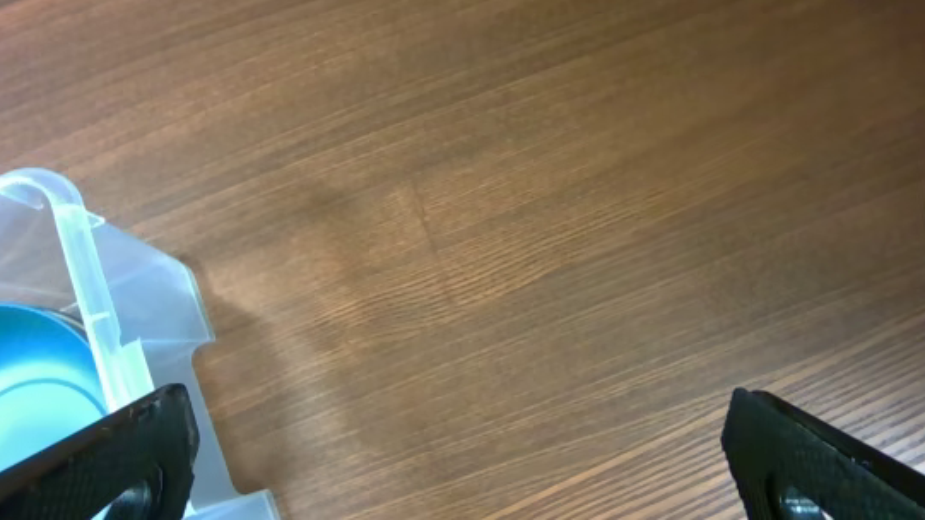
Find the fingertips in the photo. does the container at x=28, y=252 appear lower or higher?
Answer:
In the photo, the container at x=28, y=252 appears higher than the fingertips.
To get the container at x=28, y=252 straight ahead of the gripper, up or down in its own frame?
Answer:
You'd move down.
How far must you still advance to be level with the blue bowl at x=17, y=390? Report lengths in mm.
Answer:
204 millimeters more.
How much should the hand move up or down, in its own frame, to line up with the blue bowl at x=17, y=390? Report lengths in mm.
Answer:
The gripper should go 186 millimeters down.
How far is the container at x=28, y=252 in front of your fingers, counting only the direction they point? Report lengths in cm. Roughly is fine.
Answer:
Approximately 20 centimeters.
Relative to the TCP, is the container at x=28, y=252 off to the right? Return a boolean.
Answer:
False
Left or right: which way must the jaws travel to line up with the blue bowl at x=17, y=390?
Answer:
left
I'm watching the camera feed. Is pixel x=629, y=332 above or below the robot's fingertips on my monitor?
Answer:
Pixel x=629, y=332 appears above the robot's fingertips in the 2D image.
